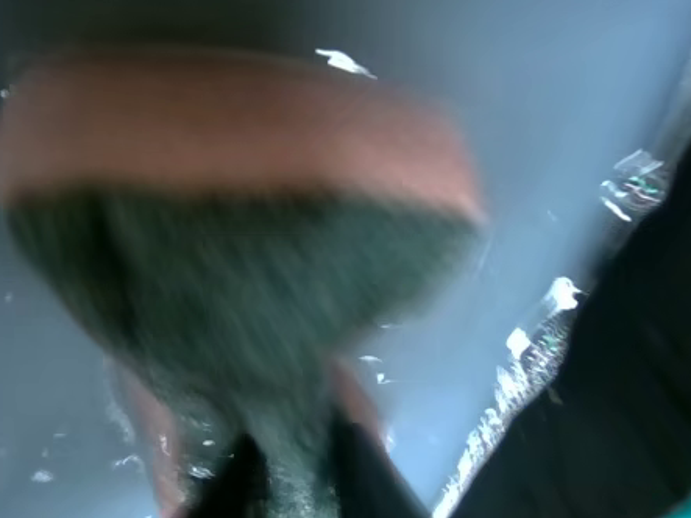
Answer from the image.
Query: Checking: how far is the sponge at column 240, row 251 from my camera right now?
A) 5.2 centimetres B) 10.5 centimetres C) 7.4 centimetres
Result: C)
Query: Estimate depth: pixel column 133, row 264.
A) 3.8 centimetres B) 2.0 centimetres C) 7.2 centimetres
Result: C)
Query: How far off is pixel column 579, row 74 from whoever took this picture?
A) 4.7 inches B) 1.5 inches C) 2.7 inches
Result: C)
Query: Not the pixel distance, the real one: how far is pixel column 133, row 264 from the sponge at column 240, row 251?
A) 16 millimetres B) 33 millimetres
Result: A)
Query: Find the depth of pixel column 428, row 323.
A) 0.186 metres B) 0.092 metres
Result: B)
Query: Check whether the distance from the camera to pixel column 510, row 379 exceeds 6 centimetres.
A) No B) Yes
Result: B)
